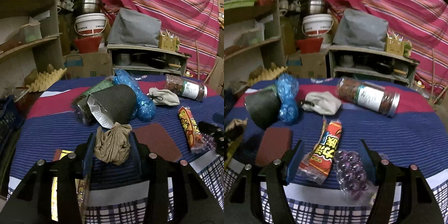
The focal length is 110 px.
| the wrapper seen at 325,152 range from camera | 14.9 cm |
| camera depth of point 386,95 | 20.5 cm |
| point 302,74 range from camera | 78.7 cm |
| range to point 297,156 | 8.8 cm |
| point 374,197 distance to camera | 10.3 cm |
